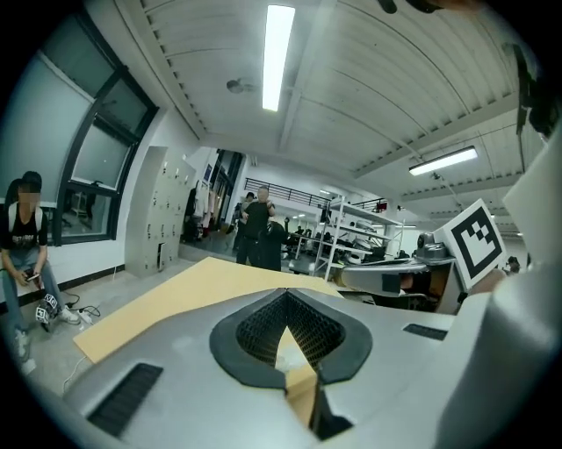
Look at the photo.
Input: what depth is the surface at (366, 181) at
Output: It's about 9.8 ft away.
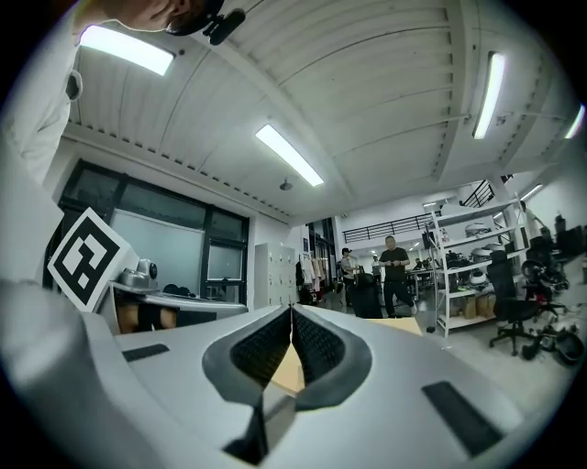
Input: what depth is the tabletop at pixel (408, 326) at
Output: It's about 2.4 ft away.
